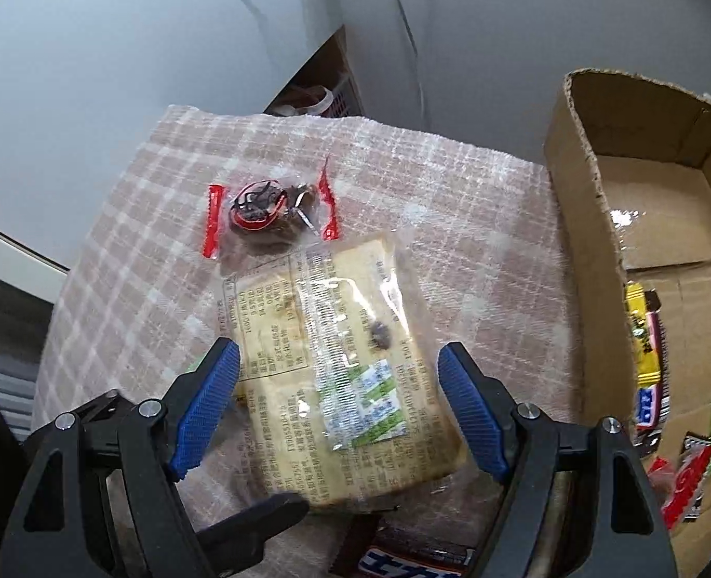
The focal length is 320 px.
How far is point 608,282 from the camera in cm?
8.5

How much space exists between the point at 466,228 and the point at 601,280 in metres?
0.078

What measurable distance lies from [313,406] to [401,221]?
10.3 cm

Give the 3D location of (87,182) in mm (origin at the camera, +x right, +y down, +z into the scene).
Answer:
(-279, -105, 233)

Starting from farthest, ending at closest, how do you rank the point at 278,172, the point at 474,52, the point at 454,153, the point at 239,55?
the point at 474,52, the point at 239,55, the point at 278,172, the point at 454,153

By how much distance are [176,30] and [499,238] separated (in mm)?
390

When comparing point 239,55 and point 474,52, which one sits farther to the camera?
point 474,52

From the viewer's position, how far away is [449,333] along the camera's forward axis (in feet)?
0.472

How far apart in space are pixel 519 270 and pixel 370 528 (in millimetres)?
140

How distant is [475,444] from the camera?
79 mm

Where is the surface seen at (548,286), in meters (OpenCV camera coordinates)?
(0.095, 0.001, 0.138)

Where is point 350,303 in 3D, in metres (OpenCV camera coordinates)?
(-0.002, 0.006, 0.126)

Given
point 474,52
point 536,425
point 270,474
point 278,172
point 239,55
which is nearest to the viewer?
point 536,425

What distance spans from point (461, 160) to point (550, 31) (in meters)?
0.407

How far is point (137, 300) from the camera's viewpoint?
0.196 metres

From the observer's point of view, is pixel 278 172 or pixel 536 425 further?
pixel 278 172

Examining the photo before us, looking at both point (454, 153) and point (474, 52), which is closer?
point (454, 153)

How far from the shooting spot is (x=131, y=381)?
176 millimetres

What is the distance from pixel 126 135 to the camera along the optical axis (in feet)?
0.824

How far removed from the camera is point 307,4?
0.367 meters

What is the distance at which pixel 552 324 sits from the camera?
132mm

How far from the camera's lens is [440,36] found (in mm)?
412

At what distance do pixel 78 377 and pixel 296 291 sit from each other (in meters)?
0.233
